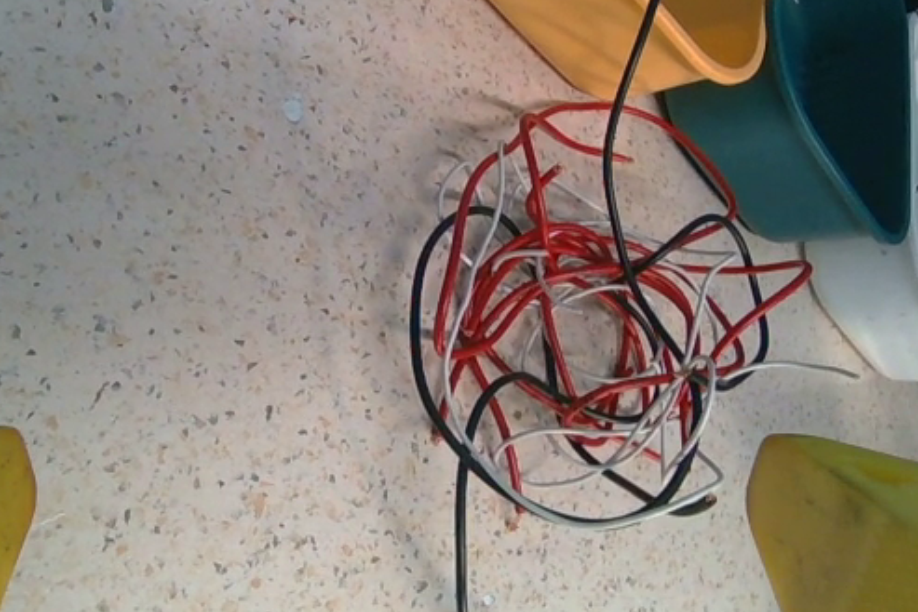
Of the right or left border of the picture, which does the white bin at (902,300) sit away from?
left
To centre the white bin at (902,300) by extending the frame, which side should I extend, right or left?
right
